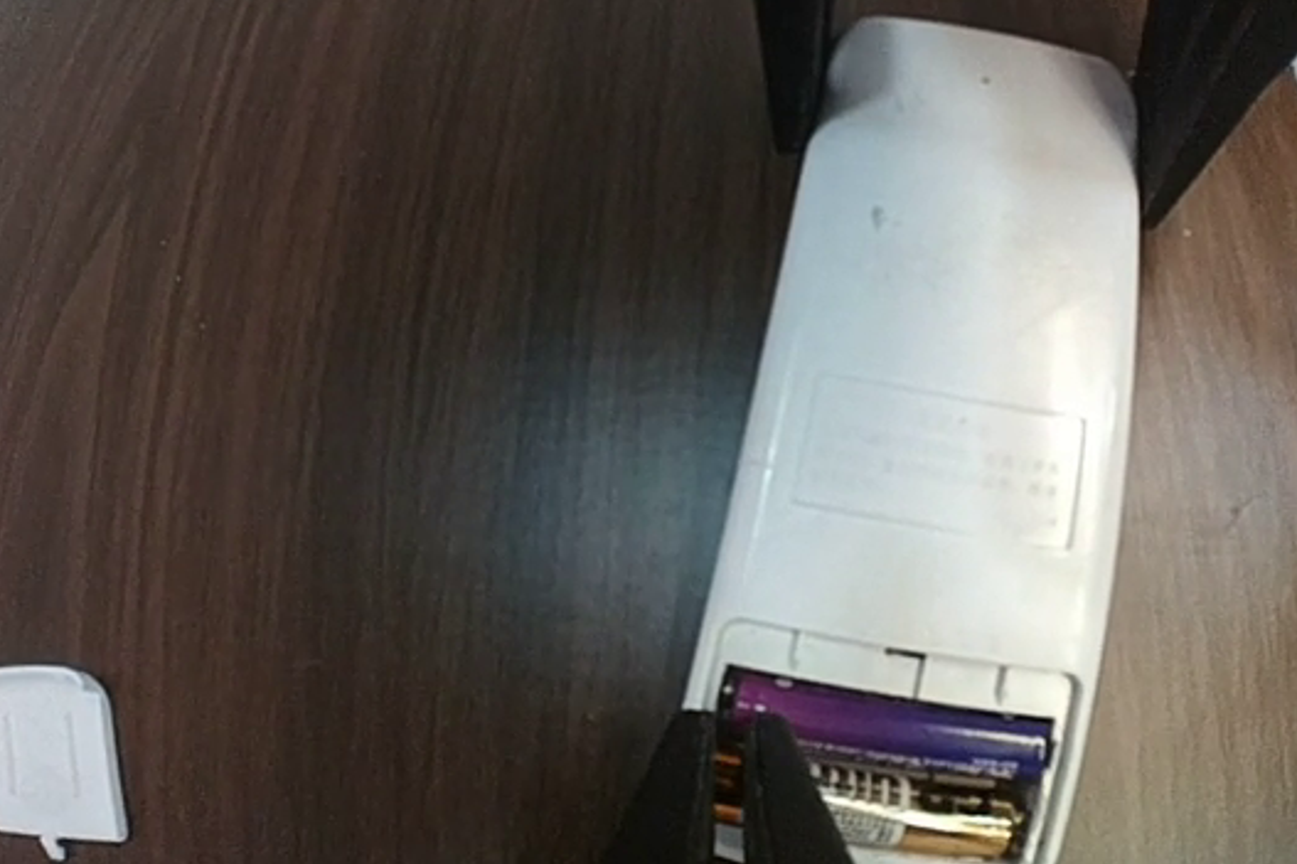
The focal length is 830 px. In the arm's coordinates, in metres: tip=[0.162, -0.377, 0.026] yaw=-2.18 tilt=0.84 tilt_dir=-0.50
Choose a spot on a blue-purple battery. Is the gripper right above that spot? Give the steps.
Blue-purple battery: pixel (840, 724)
Going straight down, the gripper lands at: (734, 744)
Error right in the image ≈ 0.014 m
Error up in the image ≈ 0.003 m
Image right, in the arm's axes = (cos(yaw), sin(yaw)) = (cos(-2.18), sin(-2.18)) = (-0.572, -0.820)
Image up, in the arm's axes = (-sin(yaw), cos(yaw)) = (0.820, -0.572)
Move = error right × image right + error up × image up = 0.014 × (-0.572, -0.820) + 0.003 × (0.820, -0.572) = (-0.006, -0.013) m
New position = tip + move = (0.162, -0.377) + (-0.006, -0.013) = (0.156, -0.390) m
Length of the move = √((-0.006)² + (-0.013)²) = 0.014 m
Lined up (within 0.02 m)? 0.014 < 0.02, so yes
